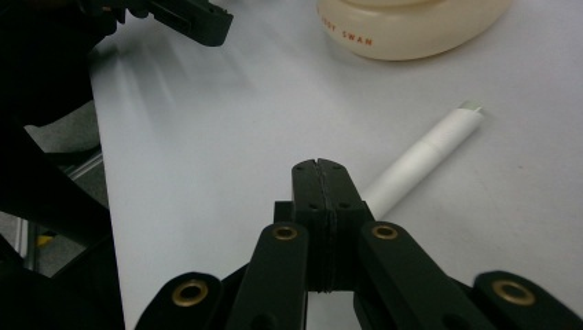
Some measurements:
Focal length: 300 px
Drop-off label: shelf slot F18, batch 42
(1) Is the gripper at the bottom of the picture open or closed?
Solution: It is closed.
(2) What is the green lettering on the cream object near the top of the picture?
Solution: The lettering isn't green; it is orange-red, and the part in view includes the word "SWAN".
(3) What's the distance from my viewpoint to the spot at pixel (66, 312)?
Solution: Approx. 0.224 meters
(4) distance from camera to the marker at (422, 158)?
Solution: Approx. 0.126 meters
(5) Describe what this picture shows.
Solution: A black gripper reaches over a white table holding a white, pen-like cylinder and a rounded cream object with lettering, with another dark mechanical part at the upper left.
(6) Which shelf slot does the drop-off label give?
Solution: The label gives shelf slot F18.
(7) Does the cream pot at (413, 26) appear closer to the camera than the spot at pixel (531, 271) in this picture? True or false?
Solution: False
